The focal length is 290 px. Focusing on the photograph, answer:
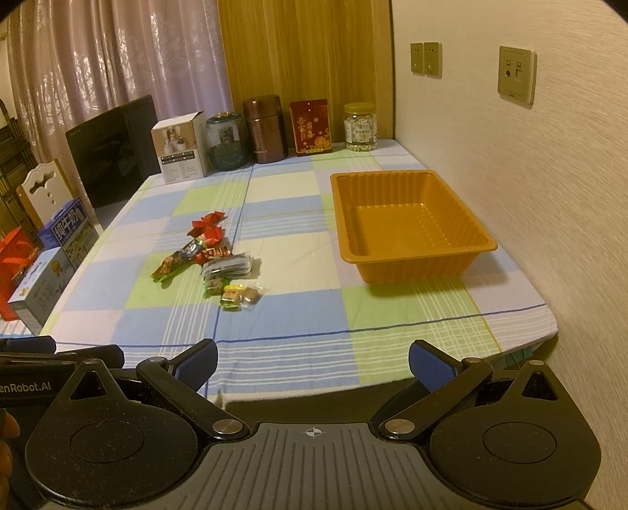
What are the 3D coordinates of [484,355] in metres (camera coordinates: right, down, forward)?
(0.202, 0.098, 0.293)

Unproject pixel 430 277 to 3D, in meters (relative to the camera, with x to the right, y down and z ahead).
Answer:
(0.167, 0.008, 0.393)

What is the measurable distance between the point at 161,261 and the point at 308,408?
0.383 metres

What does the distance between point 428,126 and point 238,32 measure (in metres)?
0.603

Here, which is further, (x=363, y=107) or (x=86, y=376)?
(x=363, y=107)

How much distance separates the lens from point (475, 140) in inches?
17.85

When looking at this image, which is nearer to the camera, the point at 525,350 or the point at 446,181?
the point at 525,350

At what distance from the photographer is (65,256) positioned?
789mm

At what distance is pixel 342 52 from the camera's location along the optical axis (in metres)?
0.697

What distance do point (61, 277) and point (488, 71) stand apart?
4.267 ft

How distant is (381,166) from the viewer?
28.41 inches

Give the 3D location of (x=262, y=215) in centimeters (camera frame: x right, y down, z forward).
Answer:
(-10.0, -11.5, 58.8)

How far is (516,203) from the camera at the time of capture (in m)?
0.380

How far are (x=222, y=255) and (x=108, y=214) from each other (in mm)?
925

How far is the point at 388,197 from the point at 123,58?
70.95 inches

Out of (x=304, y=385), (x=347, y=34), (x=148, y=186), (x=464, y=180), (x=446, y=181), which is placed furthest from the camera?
(x=148, y=186)

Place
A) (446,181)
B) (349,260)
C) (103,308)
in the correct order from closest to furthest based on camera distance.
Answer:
(349,260), (103,308), (446,181)

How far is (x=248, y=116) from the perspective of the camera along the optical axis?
74.1 centimetres

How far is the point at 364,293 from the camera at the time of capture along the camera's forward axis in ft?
1.286

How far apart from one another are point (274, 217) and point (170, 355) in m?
0.334

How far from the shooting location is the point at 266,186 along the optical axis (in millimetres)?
692

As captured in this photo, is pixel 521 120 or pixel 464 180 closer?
pixel 521 120

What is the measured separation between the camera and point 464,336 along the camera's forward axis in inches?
12.47
